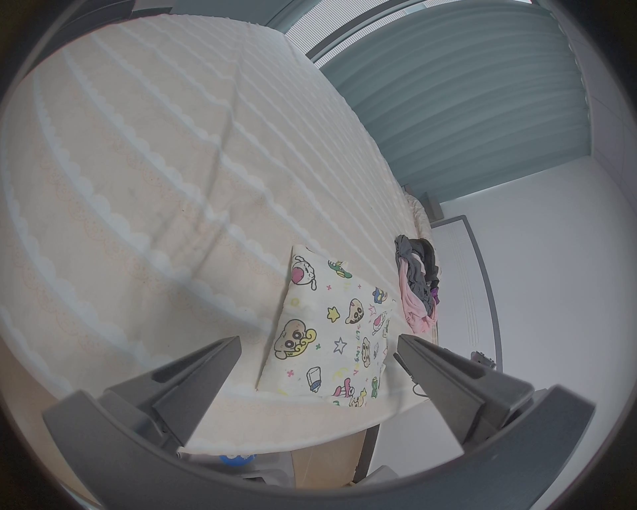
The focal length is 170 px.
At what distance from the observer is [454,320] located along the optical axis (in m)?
0.954

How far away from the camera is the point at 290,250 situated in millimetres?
248

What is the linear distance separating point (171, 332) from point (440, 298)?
1470 mm

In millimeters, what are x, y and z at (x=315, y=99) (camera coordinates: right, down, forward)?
(-9, -567, 494)

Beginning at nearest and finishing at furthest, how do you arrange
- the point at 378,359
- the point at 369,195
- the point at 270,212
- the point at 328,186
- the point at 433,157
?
the point at 270,212 → the point at 378,359 → the point at 328,186 → the point at 369,195 → the point at 433,157

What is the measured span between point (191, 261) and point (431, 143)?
175.7 cm

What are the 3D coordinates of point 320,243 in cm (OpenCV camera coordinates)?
(0.4, -2.2, 30.6)

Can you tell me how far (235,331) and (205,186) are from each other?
0.165m

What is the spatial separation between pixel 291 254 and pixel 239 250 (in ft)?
0.260

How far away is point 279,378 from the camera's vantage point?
159mm

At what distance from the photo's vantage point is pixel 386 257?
547 millimetres

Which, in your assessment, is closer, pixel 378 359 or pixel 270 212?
pixel 270 212

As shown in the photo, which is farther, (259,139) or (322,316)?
(259,139)

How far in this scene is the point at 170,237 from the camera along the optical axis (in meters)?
0.133

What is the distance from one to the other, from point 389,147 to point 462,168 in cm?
76.0

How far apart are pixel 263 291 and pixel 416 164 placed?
173.8cm

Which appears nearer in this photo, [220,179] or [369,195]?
[220,179]

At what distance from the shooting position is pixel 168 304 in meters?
0.119

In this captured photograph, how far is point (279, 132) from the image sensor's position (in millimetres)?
295

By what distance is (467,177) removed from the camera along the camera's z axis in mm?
1261

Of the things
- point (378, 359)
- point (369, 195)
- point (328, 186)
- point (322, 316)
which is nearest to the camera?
point (322, 316)

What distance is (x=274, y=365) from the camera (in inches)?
6.43

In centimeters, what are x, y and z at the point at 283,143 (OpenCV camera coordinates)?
(-6.7, -21.7, 29.5)
